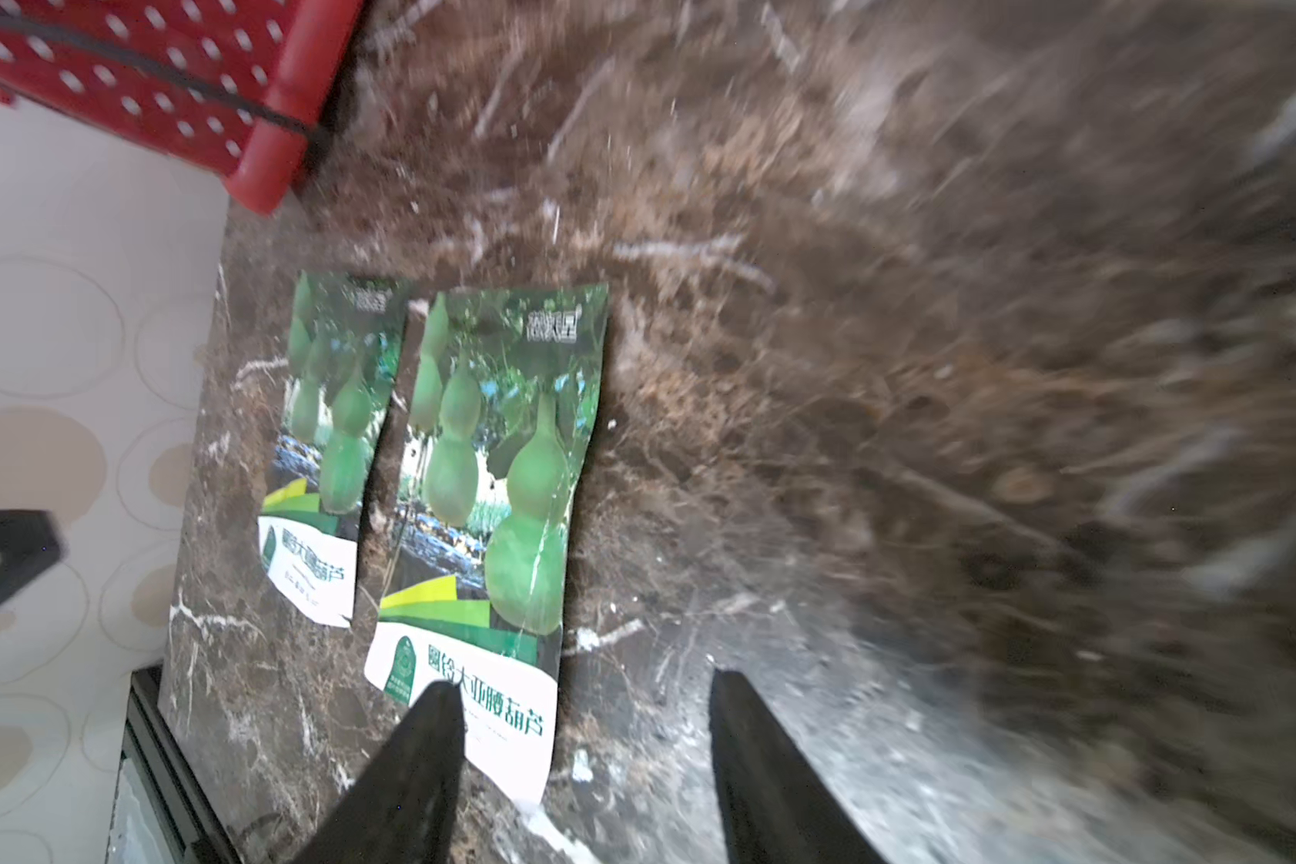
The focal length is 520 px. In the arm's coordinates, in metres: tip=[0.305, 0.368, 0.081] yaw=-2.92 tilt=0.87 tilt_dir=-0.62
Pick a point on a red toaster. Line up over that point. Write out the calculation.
Red toaster: at (128, 46)
Spot straight below the gripper: (737, 626)
Offset right in the picture ≈ -0.264 m
Offset up in the picture ≈ 0.240 m
Picture right, in the arm's axes = (cos(yaw), sin(yaw)) = (cos(-2.92), sin(-2.92)) = (-0.976, -0.220)
Picture up, in the arm's axes = (-sin(yaw), cos(yaw)) = (0.220, -0.976)
Move = offset right * picture right + offset up * picture up = -0.264 * (-0.976, -0.220) + 0.240 * (0.220, -0.976) = (0.310, -0.176) m
Target = tip + move = (0.305, 0.368) + (0.310, -0.176) = (0.615, 0.192) m
Length of the move = sqrt(0.310^2 + (-0.176)^2) = 0.356 m
Already lined up (within 0.02 m)? 0.356 >= 0.02, so no
